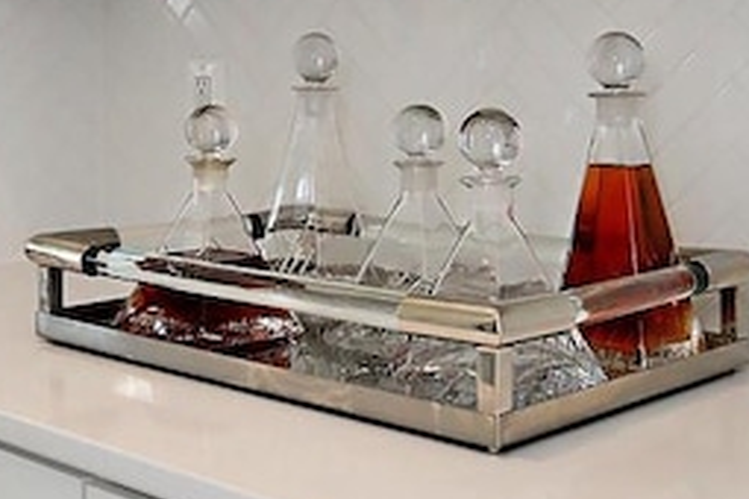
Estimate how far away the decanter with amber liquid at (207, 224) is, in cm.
147.7
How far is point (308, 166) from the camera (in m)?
1.677
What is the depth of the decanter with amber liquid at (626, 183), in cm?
134.3
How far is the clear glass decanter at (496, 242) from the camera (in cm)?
129.1
